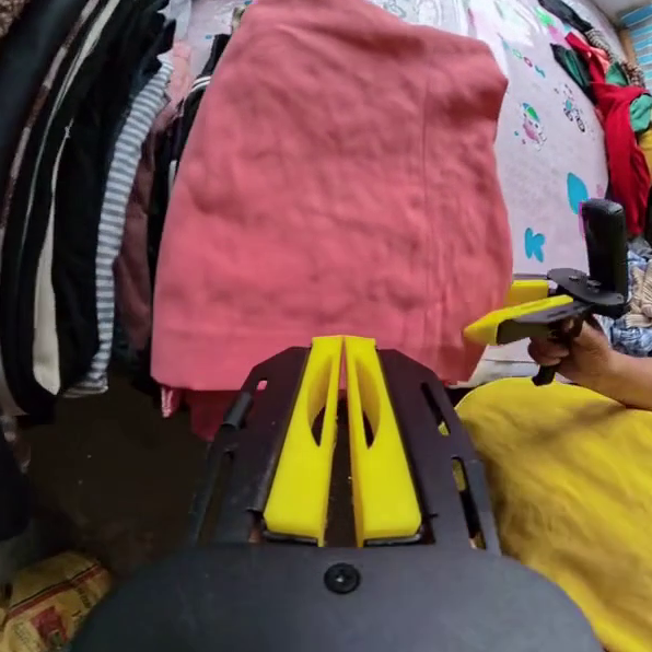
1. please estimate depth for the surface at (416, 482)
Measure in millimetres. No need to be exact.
Approx. 68 millimetres
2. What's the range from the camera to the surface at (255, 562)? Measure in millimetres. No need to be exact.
Approx. 46 millimetres
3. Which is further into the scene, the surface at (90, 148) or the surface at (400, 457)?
The surface at (90, 148)
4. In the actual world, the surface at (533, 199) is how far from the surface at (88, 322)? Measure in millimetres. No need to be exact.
Approx. 870 millimetres
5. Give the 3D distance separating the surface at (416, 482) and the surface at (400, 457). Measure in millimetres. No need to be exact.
Approx. 8 millimetres
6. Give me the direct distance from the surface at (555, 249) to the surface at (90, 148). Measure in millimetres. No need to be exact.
Approx. 917 millimetres
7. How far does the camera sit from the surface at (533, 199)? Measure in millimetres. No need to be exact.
Approx. 625 millimetres
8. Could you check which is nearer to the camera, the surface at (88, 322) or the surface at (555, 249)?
The surface at (88, 322)
